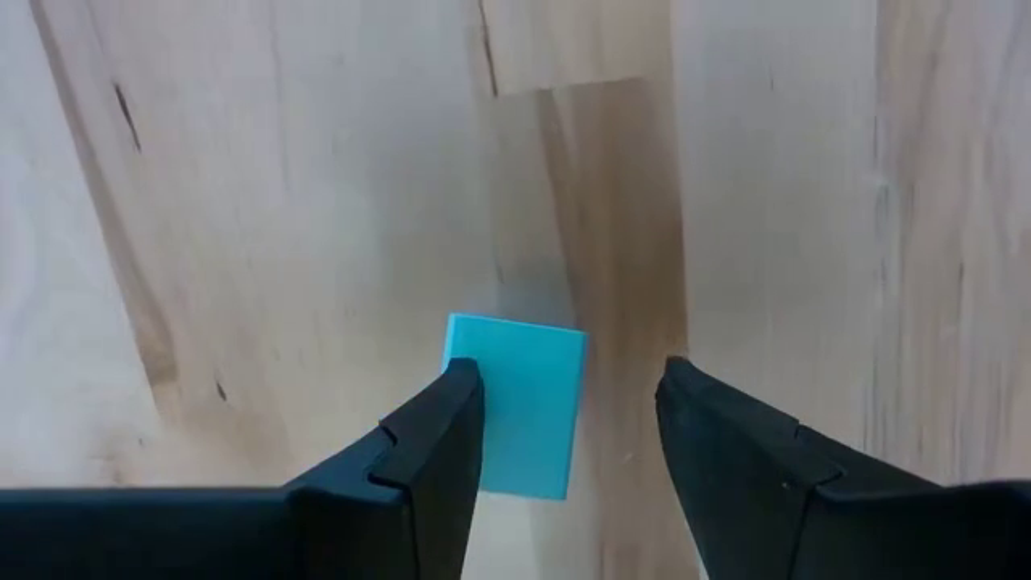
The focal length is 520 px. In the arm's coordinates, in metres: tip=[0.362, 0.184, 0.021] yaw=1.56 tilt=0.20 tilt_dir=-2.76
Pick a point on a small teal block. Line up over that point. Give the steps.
Small teal block: pixel (516, 401)
Where the gripper would land: (568, 387)
Offset right in the picture ≈ -0.011 m
Offset up in the picture ≈ -0.002 m
Picture right, in the arm's axes = (cos(yaw), sin(yaw)) = (cos(1.56), sin(1.56)) = (0.011, 1.000)
Picture up, in the arm's axes = (-sin(yaw), cos(yaw)) = (-1.000, 0.011)
Move = offset right * picture right + offset up * picture up = -0.011 * (0.011, 1.000) + (-0.002) * (-1.000, 0.011) = (0.002, -0.011) m
New position = tip + move = (0.362, 0.184) + (0.002, -0.011) = (0.364, 0.173) m
Distance to move = sqrt(0.002^2 + (-0.011)^2) = 0.011 m
Lined up already (within 0.02 m)? 0.011 < 0.02, so yes
